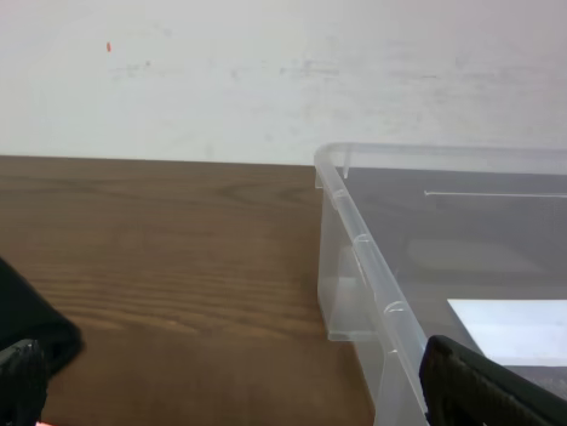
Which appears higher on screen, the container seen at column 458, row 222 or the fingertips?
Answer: The container seen at column 458, row 222.
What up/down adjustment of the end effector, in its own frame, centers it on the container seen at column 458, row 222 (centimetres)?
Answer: Down: 8.9 cm.
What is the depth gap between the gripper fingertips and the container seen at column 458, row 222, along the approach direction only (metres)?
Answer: 0.253 m.
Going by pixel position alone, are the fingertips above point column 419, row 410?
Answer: Yes.
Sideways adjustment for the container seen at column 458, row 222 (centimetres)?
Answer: Right: 21.5 cm.
